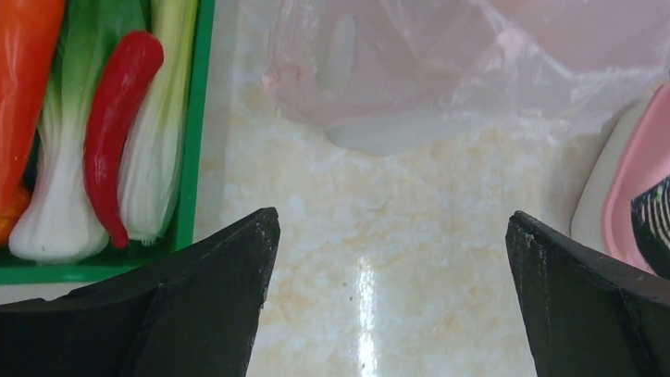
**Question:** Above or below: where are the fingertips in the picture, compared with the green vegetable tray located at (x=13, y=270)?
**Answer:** Above.

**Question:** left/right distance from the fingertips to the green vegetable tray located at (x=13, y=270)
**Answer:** 24.8cm to the left.

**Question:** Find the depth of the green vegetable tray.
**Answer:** 26.2cm.

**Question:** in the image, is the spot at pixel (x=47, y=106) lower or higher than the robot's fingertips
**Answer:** Higher.

